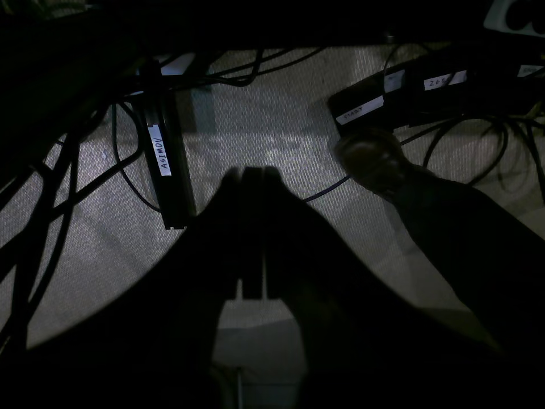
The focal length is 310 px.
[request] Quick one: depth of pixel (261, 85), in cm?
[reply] 55.6
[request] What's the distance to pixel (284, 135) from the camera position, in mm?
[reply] 605
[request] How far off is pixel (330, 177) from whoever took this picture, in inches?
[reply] 25.8
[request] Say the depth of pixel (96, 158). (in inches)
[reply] 23.6
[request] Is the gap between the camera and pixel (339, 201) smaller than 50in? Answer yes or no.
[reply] yes
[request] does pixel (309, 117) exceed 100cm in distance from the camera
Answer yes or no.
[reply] no
